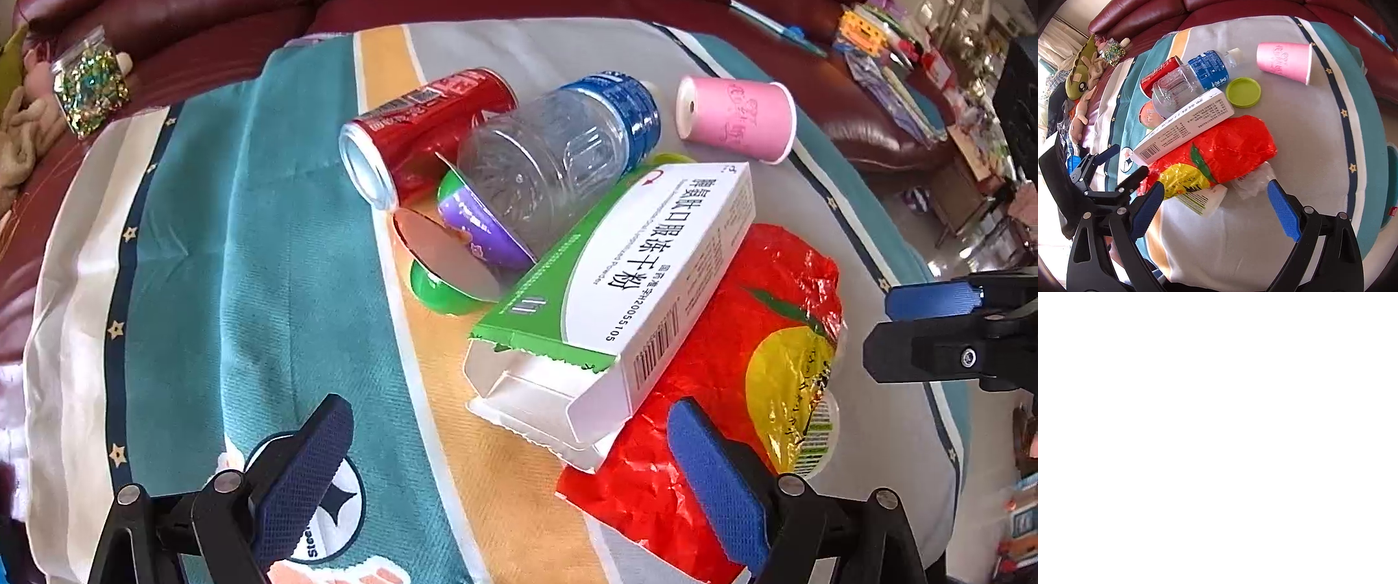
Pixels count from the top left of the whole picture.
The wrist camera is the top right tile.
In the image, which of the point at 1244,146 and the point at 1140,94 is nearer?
the point at 1244,146

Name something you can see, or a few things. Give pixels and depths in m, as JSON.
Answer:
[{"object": "red wrapper", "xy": [1229, 146], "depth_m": 0.146}]

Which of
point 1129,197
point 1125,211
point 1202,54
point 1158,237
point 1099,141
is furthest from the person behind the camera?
point 1099,141

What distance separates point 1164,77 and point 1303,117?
0.752 feet

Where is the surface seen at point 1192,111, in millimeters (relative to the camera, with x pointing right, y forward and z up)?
(-26, 146, 36)

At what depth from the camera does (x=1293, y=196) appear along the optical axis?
0.082 metres

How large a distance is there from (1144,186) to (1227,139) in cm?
12.5

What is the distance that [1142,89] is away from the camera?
23.1 centimetres

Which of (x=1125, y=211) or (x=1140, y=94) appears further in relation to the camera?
(x=1140, y=94)

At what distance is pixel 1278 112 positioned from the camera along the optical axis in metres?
0.190

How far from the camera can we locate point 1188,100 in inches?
8.00

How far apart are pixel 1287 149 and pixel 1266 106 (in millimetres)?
75

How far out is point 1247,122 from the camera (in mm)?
158

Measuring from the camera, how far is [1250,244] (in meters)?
0.159

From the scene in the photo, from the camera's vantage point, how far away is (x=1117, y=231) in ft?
0.156

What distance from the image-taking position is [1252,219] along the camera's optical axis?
0.168m

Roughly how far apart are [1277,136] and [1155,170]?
0.174 m

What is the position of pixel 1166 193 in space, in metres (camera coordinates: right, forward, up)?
(-0.056, 0.143, -0.055)
